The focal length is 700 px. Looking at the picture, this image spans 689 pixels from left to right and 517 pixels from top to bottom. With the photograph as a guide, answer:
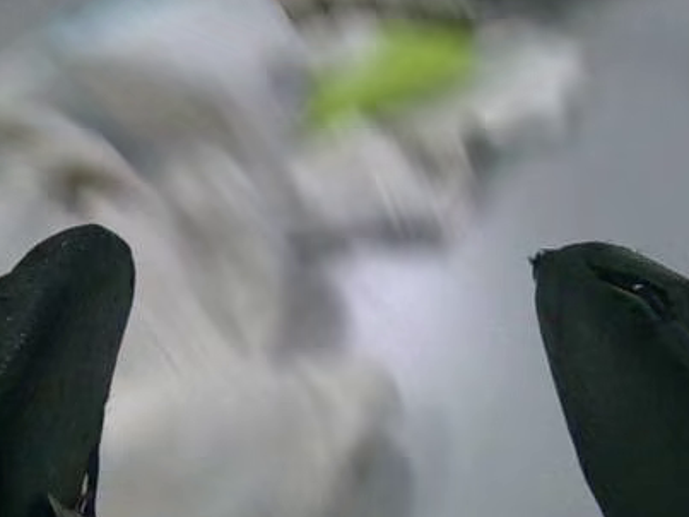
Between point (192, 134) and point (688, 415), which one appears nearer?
point (688, 415)

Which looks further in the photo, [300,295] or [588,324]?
[300,295]

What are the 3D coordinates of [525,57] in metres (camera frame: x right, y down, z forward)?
(0.089, -0.100, 0.344)

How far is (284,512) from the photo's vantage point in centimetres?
17.8

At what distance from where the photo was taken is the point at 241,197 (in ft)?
0.69

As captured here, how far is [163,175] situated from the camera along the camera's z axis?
0.702 feet

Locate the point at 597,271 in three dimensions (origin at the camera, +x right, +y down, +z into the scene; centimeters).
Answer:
(3.1, 0.1, 8.8)

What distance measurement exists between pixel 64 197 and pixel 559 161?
18.9 cm

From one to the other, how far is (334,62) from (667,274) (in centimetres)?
27.4

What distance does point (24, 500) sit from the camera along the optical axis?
0.07 m

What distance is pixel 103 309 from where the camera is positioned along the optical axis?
87 mm

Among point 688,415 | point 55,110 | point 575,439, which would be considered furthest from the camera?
point 55,110

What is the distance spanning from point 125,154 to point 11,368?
16.2cm

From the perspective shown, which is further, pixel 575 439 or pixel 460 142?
pixel 460 142

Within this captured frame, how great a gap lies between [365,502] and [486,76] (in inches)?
8.58

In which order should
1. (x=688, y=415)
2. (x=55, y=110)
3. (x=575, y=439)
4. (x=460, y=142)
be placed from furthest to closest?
(x=460, y=142) → (x=55, y=110) → (x=575, y=439) → (x=688, y=415)

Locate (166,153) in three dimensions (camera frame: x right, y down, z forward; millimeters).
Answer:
(-57, -34, 214)

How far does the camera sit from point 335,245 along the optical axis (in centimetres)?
25.2

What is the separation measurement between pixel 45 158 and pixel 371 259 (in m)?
0.12

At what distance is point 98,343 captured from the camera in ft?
0.28

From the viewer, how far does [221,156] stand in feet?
0.69

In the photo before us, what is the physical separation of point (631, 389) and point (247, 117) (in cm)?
15.1

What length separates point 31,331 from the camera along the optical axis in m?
0.07
